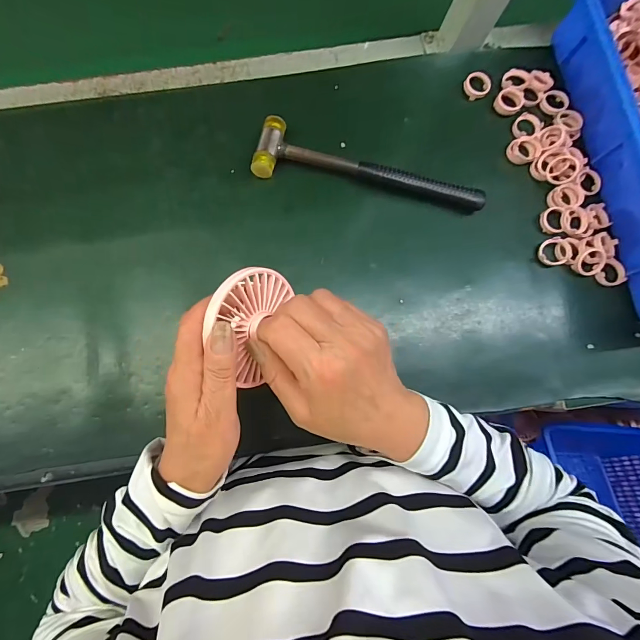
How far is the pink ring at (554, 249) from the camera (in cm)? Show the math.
Edges: (536, 252), (573, 252)
Real size ≈ 3.9 cm
Size in pixels = 573 − 536 = 37 px
Focal length ≈ 360 px
Depth = focal length × real size ÷ size in pixels = 360 × 3.9 ÷ 37 = 37.9 cm
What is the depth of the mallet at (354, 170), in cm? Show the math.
Edges: (258, 137), (479, 210)
Real size ≈ 24.9 cm
Size in pixels = √((479 − 258)² + (210 − 137)²) = 233 px
Depth = focal length × real size ÷ size in pixels = 360 × 24.9 ÷ 233 = 38.5 cm
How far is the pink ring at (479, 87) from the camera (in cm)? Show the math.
Edges: (476, 71), (476, 100)
Real size ≈ 3.2 cm
Size in pixels = 100 − 71 = 29 px
Depth = focal length × real size ÷ size in pixels = 360 × 3.2 ÷ 29 = 39.7 cm
